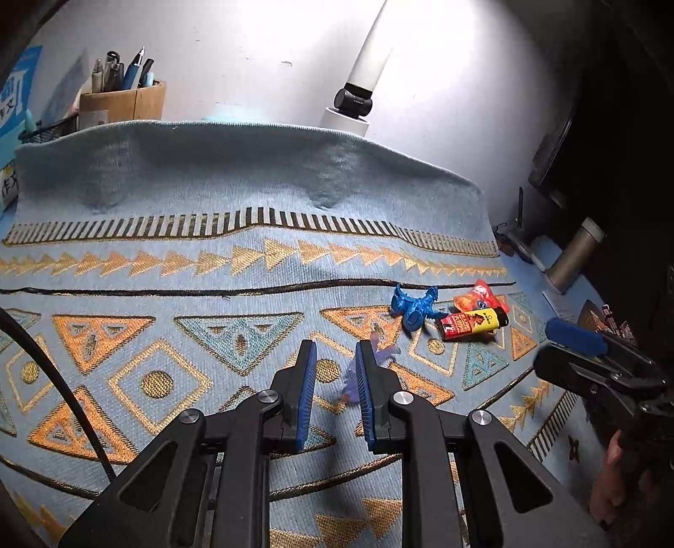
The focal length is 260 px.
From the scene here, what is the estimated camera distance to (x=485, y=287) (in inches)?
9.80

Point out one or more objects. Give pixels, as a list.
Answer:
- metal cylinder (576, 255)

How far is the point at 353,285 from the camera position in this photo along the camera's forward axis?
0.19 meters

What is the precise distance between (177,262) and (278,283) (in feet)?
0.25

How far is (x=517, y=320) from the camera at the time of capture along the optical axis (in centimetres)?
27.0

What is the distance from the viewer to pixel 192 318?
13.7cm

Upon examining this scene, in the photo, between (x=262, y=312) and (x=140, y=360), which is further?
(x=262, y=312)

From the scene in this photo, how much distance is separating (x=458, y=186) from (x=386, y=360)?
0.931ft

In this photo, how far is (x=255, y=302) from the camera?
16.3cm

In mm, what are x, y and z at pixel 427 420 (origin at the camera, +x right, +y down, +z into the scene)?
(28, 42, 67)

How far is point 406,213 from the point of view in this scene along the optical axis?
297 millimetres

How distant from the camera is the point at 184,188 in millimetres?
185

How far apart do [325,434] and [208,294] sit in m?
0.11

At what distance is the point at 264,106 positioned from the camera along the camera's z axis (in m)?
0.22

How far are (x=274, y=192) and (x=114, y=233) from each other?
0.15m

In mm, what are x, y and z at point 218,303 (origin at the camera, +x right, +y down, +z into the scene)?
(-73, 14, 152)

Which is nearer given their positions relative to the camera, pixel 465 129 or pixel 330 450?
pixel 330 450

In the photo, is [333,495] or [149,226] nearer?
[333,495]
